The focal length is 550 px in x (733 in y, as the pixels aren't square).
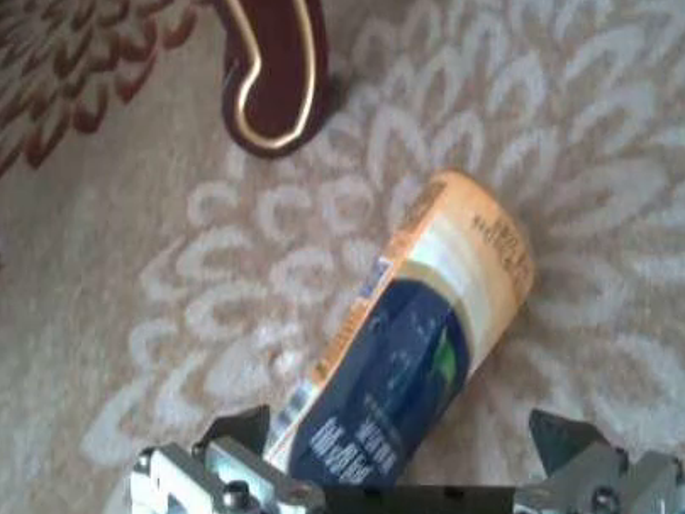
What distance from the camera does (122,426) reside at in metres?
0.352

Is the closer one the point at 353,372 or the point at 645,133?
the point at 353,372

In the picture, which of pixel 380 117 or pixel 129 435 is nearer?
pixel 129 435

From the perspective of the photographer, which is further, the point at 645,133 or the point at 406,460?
the point at 645,133

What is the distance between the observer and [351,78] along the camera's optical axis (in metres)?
0.434

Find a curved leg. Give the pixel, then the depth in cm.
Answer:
(268, 48), 37.4 cm

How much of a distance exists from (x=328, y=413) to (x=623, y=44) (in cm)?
26.5

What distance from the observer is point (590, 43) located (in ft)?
1.162

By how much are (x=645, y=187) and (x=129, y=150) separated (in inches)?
16.77

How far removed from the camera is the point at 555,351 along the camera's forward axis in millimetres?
263

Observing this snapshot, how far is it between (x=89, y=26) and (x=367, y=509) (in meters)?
0.698

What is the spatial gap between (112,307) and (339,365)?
24.1 centimetres

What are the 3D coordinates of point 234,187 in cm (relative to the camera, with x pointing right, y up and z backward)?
(-8.1, 4.0, -42.4)

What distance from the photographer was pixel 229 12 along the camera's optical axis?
14.19 inches

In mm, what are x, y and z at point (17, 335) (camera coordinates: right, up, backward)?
(-250, -45, -440)

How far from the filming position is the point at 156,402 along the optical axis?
0.350 metres

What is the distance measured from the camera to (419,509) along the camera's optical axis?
5.15 inches

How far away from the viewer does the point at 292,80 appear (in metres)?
0.389
